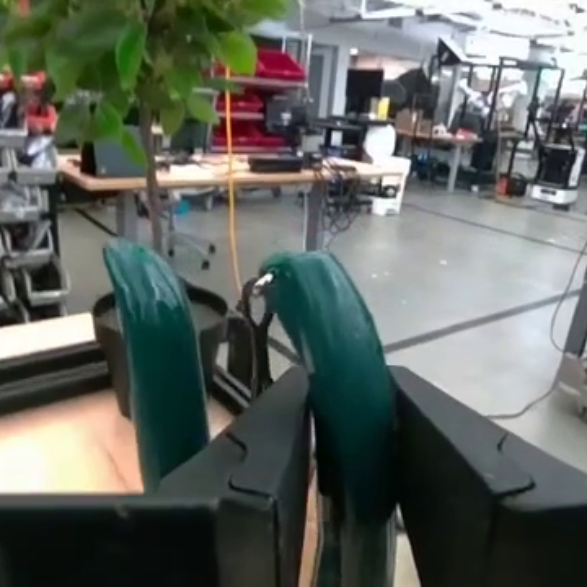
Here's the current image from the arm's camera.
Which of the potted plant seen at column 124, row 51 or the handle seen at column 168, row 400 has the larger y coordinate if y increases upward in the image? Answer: the potted plant
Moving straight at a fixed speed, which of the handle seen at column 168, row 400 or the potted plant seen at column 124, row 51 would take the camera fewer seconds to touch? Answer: the handle
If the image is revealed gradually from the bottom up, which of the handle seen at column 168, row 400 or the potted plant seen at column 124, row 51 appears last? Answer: the potted plant
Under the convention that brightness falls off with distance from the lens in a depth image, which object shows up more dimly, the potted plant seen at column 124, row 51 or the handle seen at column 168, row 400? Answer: the potted plant
